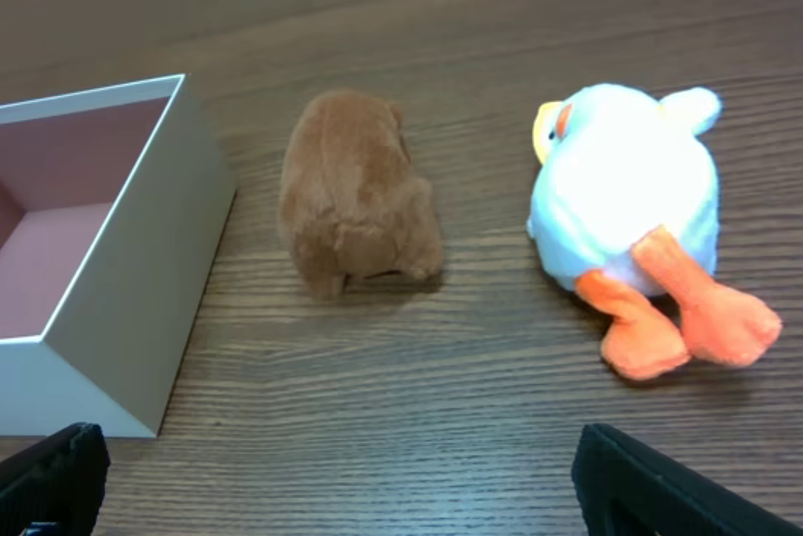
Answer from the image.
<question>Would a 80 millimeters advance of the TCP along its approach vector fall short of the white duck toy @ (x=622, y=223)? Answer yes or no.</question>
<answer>yes</answer>
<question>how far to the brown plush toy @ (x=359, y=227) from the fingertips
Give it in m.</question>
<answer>About 0.150 meters from the brown plush toy @ (x=359, y=227).</answer>
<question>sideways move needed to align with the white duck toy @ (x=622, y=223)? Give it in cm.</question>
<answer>About 12.2 centimeters to the right.</answer>
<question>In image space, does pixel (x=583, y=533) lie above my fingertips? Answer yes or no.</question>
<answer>No.</answer>
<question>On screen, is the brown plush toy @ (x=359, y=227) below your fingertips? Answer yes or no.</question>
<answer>No.</answer>
